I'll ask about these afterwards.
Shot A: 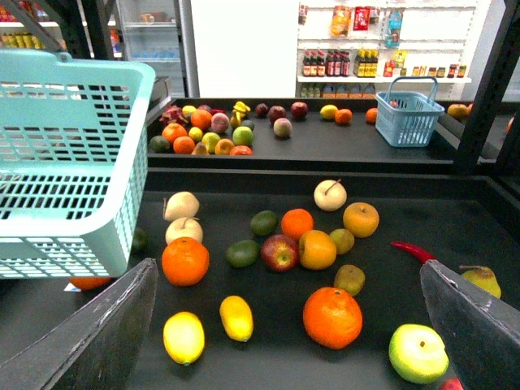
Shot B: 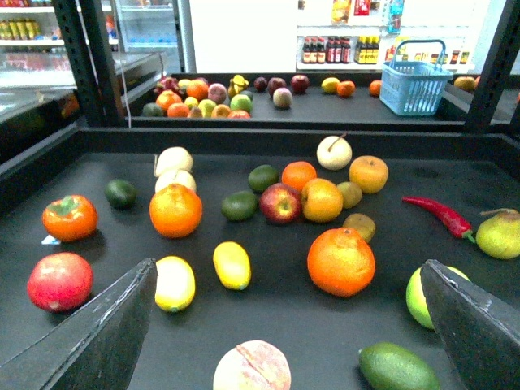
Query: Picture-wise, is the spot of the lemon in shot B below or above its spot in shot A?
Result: Above
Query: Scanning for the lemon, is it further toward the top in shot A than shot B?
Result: No
